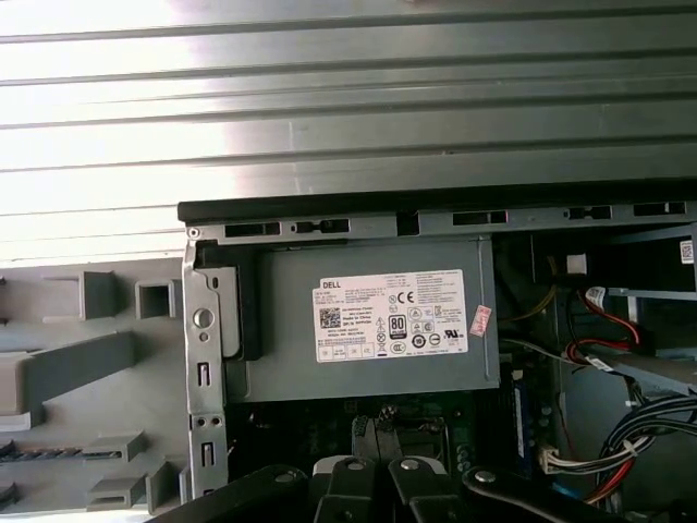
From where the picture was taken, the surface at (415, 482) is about 10 cm away.
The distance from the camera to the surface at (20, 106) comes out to 38 cm.
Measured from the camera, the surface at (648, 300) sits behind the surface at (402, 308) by 14 cm.
